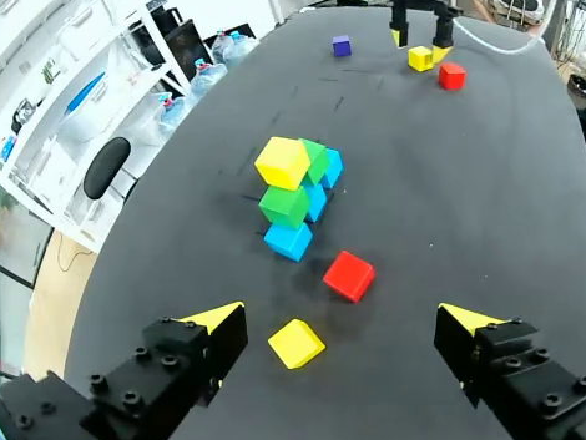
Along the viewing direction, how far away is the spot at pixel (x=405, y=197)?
Approximately 24.7 cm.
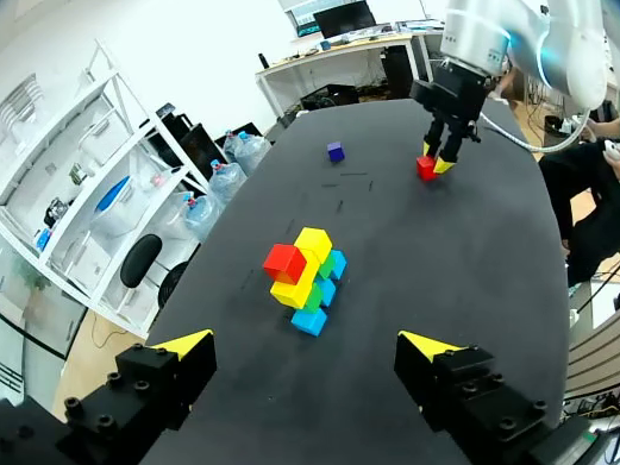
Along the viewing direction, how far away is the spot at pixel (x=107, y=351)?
Approximately 140.1 cm.
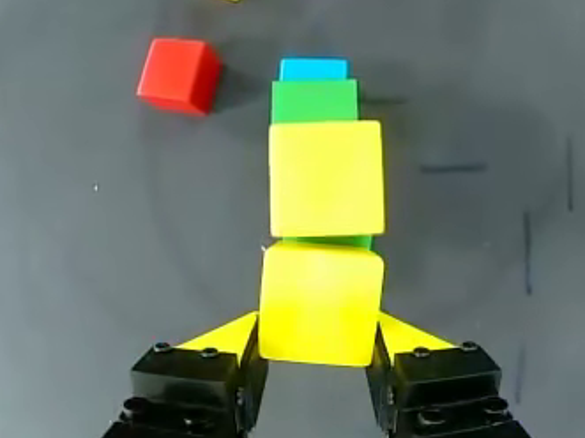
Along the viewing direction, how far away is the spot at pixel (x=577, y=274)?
Approximately 16.8 cm.
